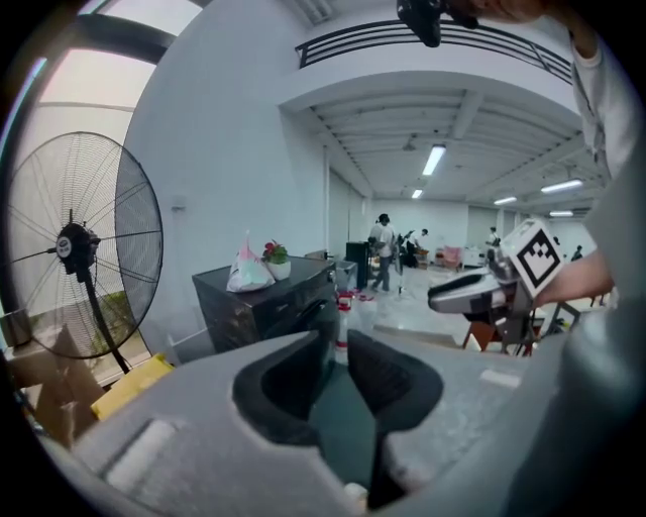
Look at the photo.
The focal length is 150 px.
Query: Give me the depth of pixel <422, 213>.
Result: ~461.6 cm
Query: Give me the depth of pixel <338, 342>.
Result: ~96.0 cm
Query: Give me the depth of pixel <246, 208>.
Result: ~109.9 cm
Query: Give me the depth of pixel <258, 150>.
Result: ~109.0 cm
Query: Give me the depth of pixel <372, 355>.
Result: ~7.7 cm
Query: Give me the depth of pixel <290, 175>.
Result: ~150.0 cm
